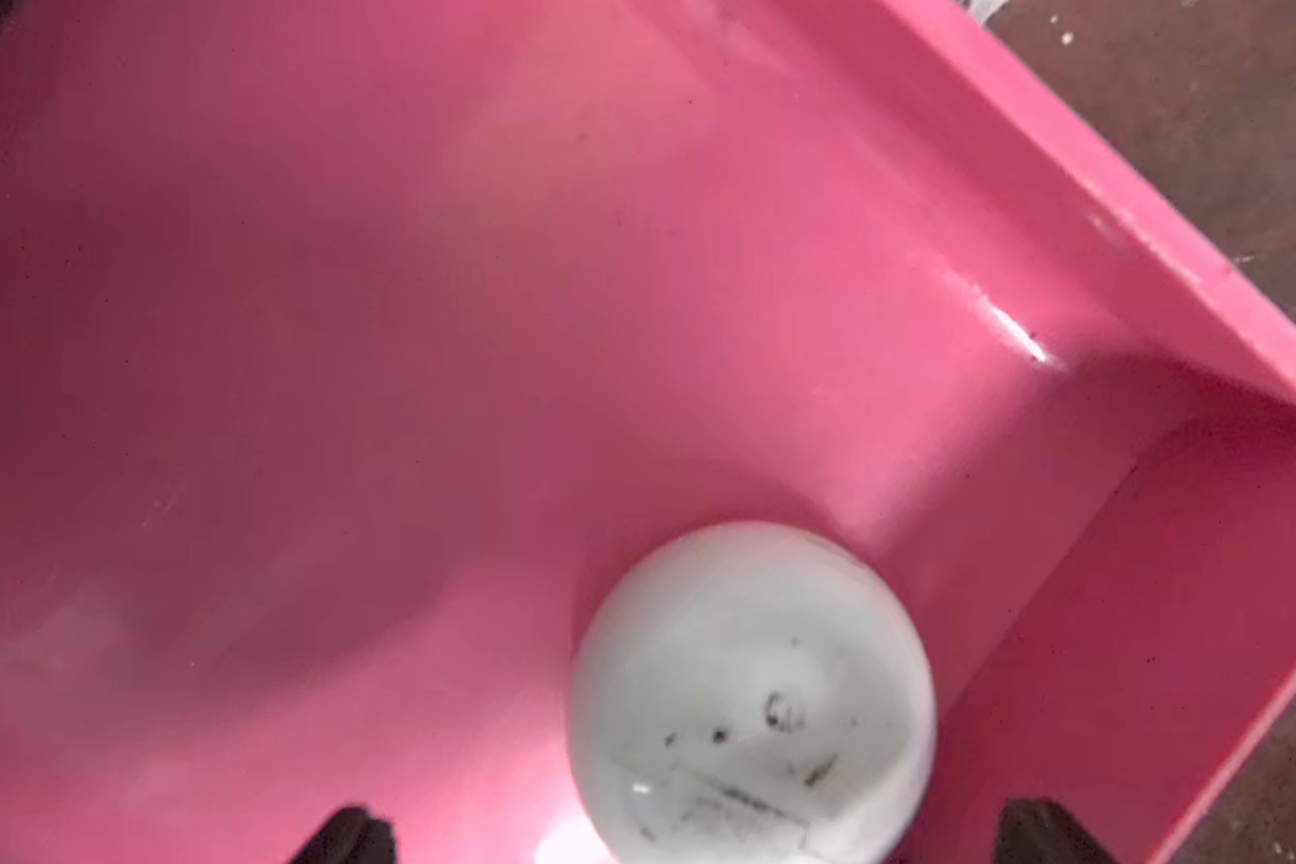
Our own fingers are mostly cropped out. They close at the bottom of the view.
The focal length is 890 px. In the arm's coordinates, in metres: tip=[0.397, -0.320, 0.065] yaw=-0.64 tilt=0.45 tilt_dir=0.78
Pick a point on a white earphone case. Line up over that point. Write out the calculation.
White earphone case: pixel (753, 722)
Spot straight below the gripper: (685, 764)
Offset right in the image ≈ 0.009 m
Offset up in the image ≈ 0.005 m
Image right, in the arm's axes = (cos(yaw), sin(yaw)) = (cos(-0.64), sin(-0.64)) = (0.802, -0.597)
Image up, in the arm's axes = (-sin(yaw), cos(yaw)) = (0.597, 0.802)
Move = offset right × image right + offset up × image up = 0.009 × (0.802, -0.597) + 0.005 × (0.597, 0.802) = (0.010, -0.001) m
Goal = tip + move = (0.397, -0.320) + (0.010, -0.001) = (0.407, -0.321) m
Length of the move = √(0.010² + (-0.001)²) = 0.010 m
Lined up before moving (within 0.02 m)? 0.010 < 0.02, so yes
